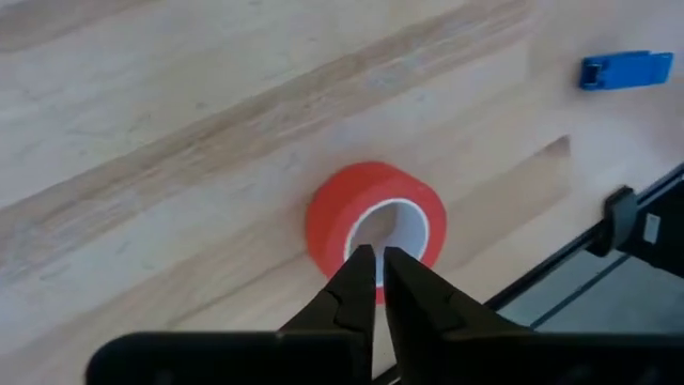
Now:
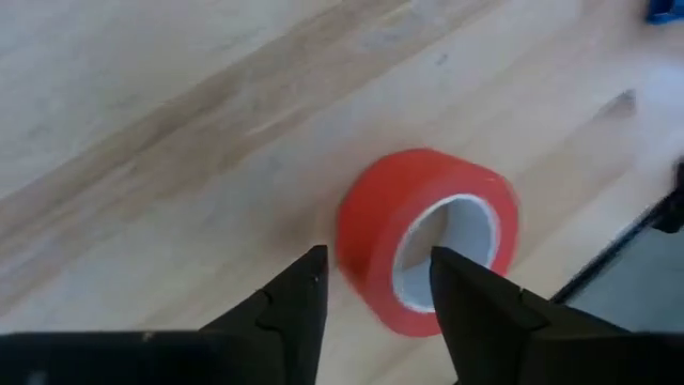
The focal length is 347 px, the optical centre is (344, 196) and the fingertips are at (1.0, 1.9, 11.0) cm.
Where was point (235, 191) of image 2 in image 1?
[263, 174]
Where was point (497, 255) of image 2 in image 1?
[427, 248]
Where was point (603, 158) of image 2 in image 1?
[541, 187]
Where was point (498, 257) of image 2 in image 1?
[427, 250]
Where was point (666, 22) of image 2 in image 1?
[595, 90]
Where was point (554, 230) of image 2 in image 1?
[495, 241]
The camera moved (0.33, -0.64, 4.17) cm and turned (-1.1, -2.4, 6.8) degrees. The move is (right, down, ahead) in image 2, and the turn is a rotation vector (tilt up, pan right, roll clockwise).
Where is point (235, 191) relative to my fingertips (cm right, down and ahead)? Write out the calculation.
Same point in image 1: (263, 174)
Lens distortion: small
With the camera's turn undone = (263, 174) rotated by (1.1, 2.4, -6.8) degrees = (276, 176)
Parallax in x = 276 − 235 = 41 px
Pixels from centre = 276 − 344 = -68 px
Depth = (focal length × move right − pixels from centre × move ahead) ÷ parallax = (347 × 0.33 − (-68) × 4.17) ÷ 41 = (114.51 − (-283.56)) ÷ 41 = 398.07 ÷ 41 = 9.7 cm
Right of the camera = (x − centre x) × depth ÷ focal length = (235 − 344) × 9.7 ÷ 347 = -3.0 cm
Down from the camera = (y − centre y) × depth ÷ focal length = (191 − 196) × 9.7 ÷ 347 = -0.1 cm
From the fingertips = (right, down, depth) − fingertips = (-3.0, -0.1, 9.7) − (1.0, 1.9, 11.0) = (-4.0, -2.0, -1.3) cm
Between the fingers? no
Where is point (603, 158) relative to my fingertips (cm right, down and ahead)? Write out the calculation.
Same point in image 1: (541, 187)
Lens distortion: small
With the camera's turn undone = (541, 187) rotated by (1.1, 2.4, -6.8) degrees = (558, 155)
Parallax in x = 558 − 603 = -45 px
Pixels from centre = 558 − 344 = 214 px
Depth = (focal length × move right − pixels from centre × move ahead) ÷ parallax = (347 × 0.33 − 214 × 4.17) ÷ (-45) = (114.51 − 892.38) ÷ (-45) = -777.87 ÷ (-45) = 17.3 cm
Right of the camera ≈ 13.1 cm
Down from the camera ≈ -1.9 cm
From the fingertips = (right, down, depth) − fingertips = (13.1, -1.9, 17.3) − (1.0, 1.9, 11.0) = (12.1, -3.8, 6.3) cm
Between the fingers? no
